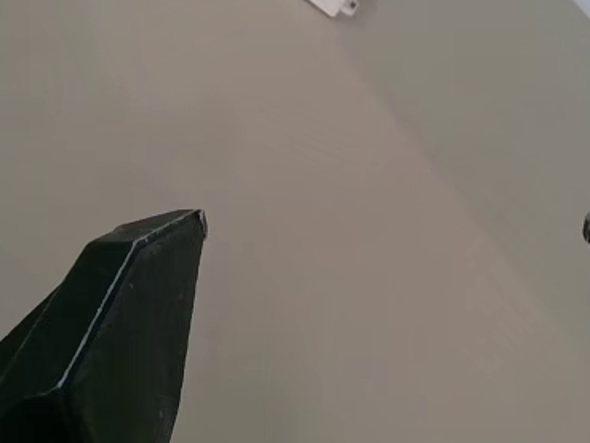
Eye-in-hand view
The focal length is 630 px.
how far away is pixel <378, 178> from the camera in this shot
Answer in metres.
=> 0.358 metres.
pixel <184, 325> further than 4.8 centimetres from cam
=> Yes.
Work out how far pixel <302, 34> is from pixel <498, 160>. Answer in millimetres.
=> 154 millimetres.
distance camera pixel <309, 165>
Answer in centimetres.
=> 33.7 centimetres.
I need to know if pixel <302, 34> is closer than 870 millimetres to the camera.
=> Yes.
